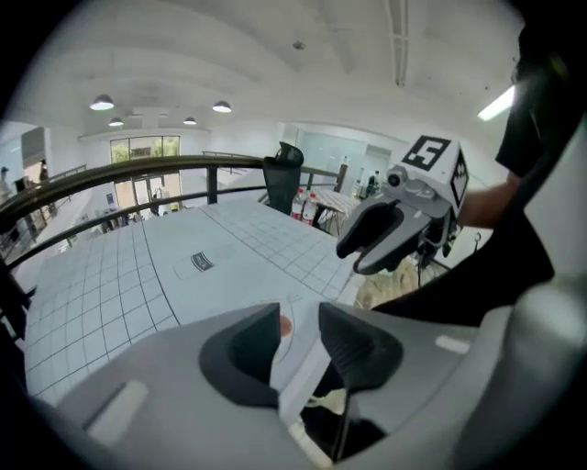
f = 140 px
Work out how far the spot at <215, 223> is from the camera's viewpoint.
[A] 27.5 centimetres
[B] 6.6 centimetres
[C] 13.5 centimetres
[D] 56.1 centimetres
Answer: D
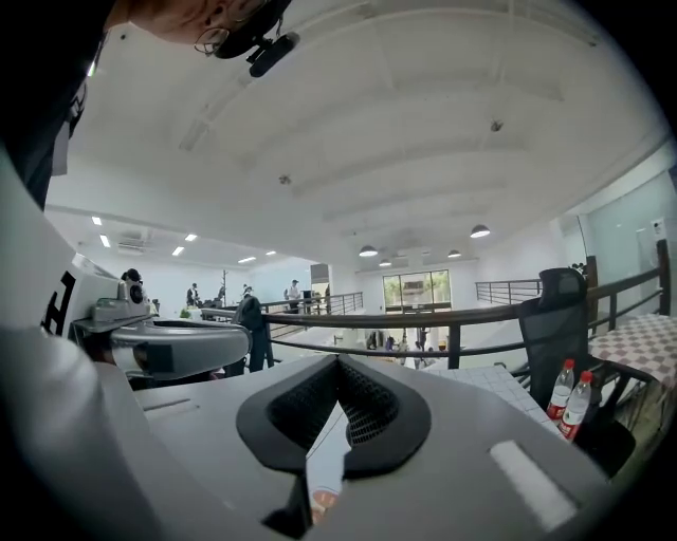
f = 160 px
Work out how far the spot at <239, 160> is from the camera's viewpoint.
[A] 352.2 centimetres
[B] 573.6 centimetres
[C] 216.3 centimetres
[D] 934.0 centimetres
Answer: C
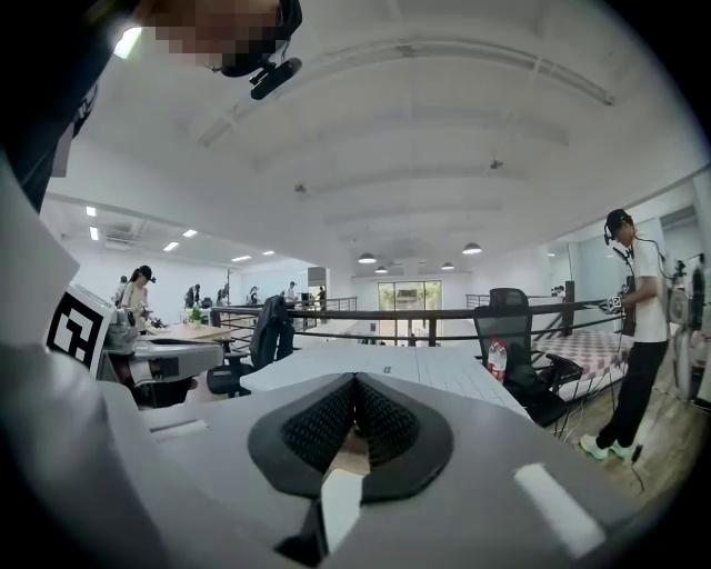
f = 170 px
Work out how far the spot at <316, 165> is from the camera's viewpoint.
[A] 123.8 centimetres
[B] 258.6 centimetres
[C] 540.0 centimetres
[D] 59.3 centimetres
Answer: B
